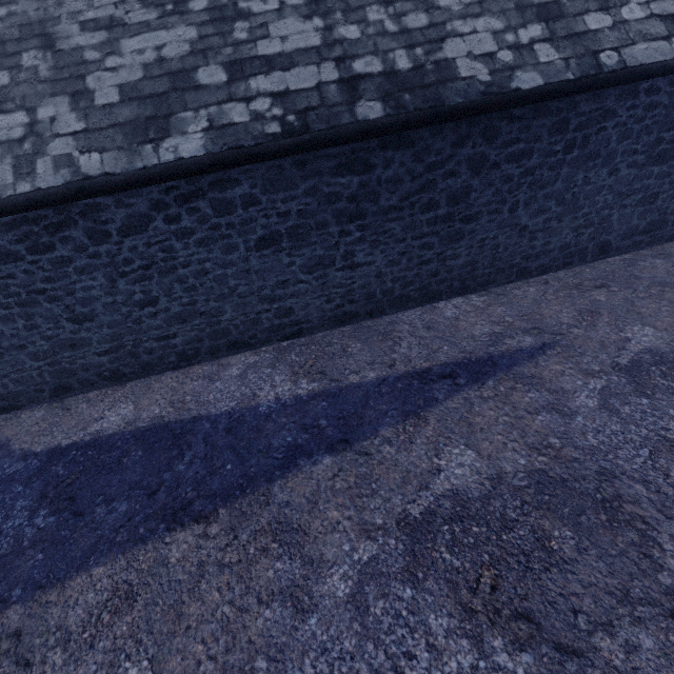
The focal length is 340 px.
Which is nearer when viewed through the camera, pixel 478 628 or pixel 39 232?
pixel 478 628

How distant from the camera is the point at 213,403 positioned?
4801 mm

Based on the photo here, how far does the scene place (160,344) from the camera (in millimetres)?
5258

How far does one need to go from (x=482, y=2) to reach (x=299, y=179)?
3.34 m

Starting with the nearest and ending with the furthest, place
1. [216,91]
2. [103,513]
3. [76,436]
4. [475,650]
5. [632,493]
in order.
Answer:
[475,650], [632,493], [103,513], [216,91], [76,436]

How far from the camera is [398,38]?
4250mm

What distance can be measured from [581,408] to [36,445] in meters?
7.05

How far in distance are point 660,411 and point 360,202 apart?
4.27 meters

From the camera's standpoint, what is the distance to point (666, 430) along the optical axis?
346 centimetres

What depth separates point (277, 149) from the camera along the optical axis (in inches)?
155

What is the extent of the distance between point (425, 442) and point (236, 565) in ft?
7.32

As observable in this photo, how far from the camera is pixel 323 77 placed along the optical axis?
13.5 ft

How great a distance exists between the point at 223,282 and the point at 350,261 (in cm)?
190

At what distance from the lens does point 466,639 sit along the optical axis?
2.46 m

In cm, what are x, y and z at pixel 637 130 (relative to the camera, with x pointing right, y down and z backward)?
(441, -303, -494)

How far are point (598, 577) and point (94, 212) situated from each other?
617 cm

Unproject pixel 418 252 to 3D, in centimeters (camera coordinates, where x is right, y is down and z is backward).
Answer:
(128, -133, -530)

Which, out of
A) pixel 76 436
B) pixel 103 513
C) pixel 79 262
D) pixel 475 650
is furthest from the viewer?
pixel 76 436

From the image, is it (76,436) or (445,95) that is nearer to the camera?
(445,95)

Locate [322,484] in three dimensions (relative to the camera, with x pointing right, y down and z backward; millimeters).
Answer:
(-151, 1569, -3574)

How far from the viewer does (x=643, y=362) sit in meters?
4.19

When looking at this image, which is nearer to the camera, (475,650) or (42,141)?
(475,650)

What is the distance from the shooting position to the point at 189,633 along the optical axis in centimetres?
274
